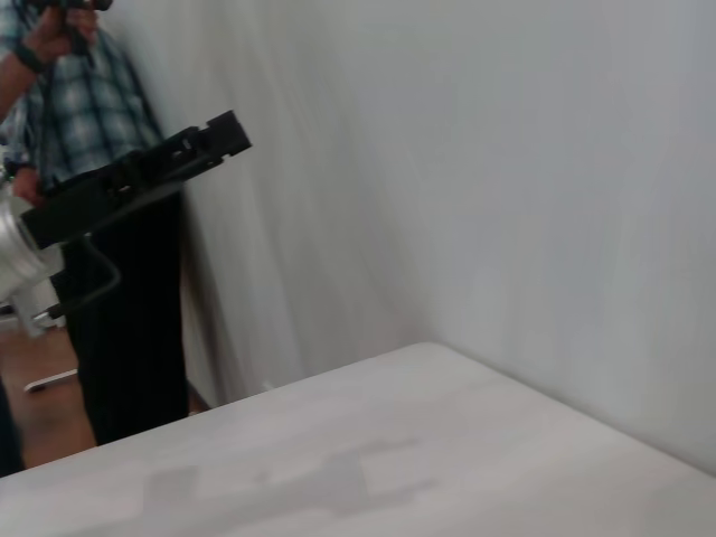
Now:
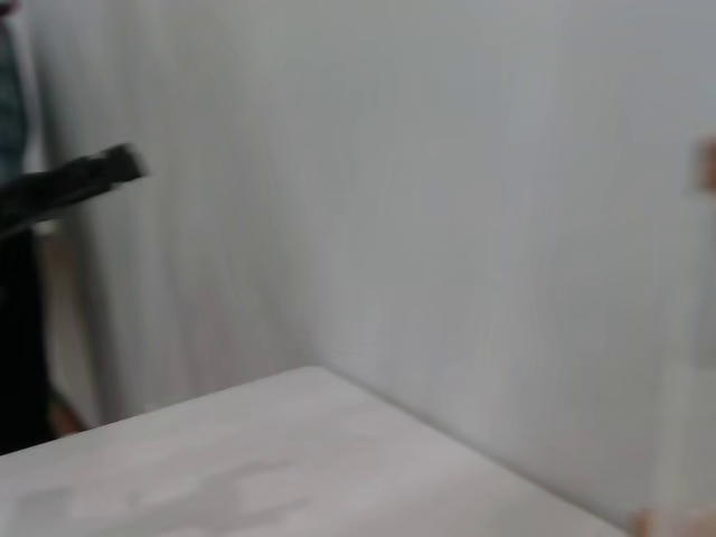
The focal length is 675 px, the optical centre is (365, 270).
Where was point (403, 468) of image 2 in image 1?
[535, 448]
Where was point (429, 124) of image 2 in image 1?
[551, 71]
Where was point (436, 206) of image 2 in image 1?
[562, 162]
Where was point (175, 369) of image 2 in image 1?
[289, 350]
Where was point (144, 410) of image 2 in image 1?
[262, 390]
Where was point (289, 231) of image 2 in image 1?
[397, 203]
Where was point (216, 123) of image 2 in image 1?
[318, 98]
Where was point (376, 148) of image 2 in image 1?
[490, 104]
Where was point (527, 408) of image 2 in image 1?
[678, 382]
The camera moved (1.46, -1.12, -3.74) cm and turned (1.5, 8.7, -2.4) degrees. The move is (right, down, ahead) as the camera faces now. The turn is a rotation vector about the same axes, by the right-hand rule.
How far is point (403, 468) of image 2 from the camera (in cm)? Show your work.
In image 1: (535, 448)
Lens distortion: small
With the camera's turn undone = (535, 448) rotated by (-1.5, -8.7, 2.4) degrees = (422, 467)
Shift in x = 422 - 403 = 19 px
Pixels from centre = 422 - 365 = 57 px
Depth = (focal length * move right - pixels from centre * move ahead) / shift = (675 * 1.46 - 57 * (-3.74)) / 19 = (985.5 - (-213.18)) / 19 = 1198.68 / 19 = 63.1 cm
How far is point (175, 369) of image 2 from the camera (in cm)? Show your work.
In image 1: (289, 350)
Lens distortion: small
With the camera's turn undone = (289, 350) rotated by (-1.5, -8.7, 2.4) degrees = (178, 365)
Shift in y = 365 - 369 = -4 px, too small to triangulate
Estimated depth ~ 140.1 cm
